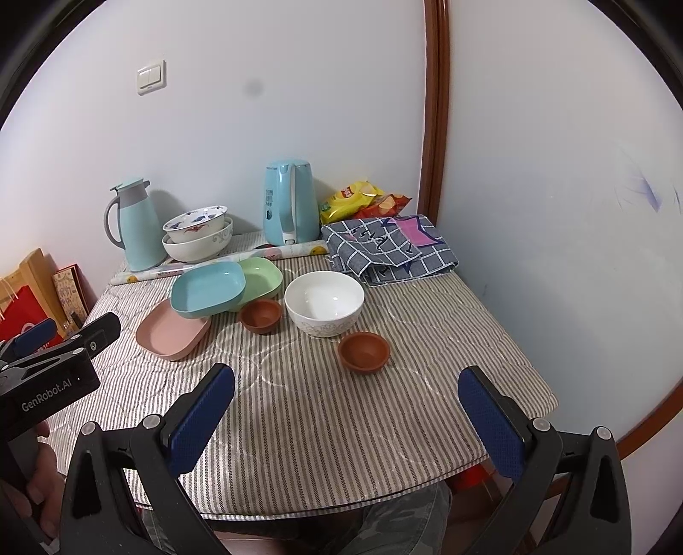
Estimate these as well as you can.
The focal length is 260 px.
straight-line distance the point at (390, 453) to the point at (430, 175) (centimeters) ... 74.5
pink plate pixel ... (171, 331)
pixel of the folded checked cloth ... (391, 248)
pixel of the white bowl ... (325, 303)
